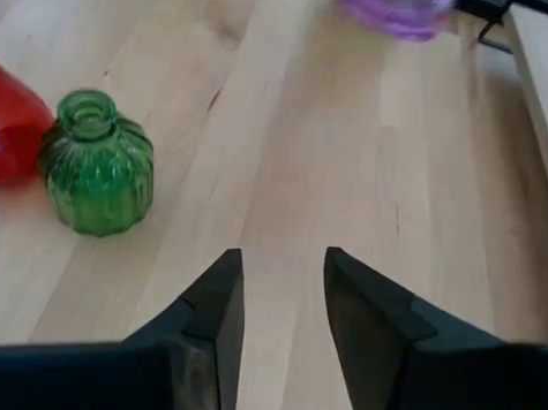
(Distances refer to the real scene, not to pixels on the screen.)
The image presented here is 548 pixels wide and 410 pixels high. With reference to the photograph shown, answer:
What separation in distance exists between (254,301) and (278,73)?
21.1cm

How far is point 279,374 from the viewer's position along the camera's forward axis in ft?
0.703

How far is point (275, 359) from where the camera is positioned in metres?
0.218

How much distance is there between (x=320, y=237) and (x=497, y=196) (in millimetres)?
177

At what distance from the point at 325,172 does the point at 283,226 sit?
6.3 cm

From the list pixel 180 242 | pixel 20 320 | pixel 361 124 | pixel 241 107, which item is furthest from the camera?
pixel 361 124

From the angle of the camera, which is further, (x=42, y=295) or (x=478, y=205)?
(x=478, y=205)

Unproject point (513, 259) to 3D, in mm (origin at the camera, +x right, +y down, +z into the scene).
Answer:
(185, 43, 305)

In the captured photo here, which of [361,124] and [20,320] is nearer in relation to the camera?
[20,320]

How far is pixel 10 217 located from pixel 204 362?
0.223 metres

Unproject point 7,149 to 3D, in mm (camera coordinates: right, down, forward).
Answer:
(-154, -32, 206)

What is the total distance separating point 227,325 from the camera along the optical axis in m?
0.067

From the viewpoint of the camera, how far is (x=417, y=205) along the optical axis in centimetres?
30.7

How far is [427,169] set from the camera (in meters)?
0.331

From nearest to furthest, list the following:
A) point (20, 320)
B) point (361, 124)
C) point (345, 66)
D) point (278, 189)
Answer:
1. point (20, 320)
2. point (278, 189)
3. point (361, 124)
4. point (345, 66)

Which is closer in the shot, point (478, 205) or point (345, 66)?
point (478, 205)

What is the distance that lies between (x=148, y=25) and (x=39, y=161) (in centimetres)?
19.9

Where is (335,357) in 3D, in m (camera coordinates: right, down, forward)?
(0.036, 0.091, 0.228)

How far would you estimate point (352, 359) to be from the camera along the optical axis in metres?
0.086

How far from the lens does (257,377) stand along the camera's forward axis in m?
0.210

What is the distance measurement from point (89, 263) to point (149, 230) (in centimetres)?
4.0

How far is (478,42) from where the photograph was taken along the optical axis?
0.463 m

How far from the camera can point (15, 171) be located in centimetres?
21.6
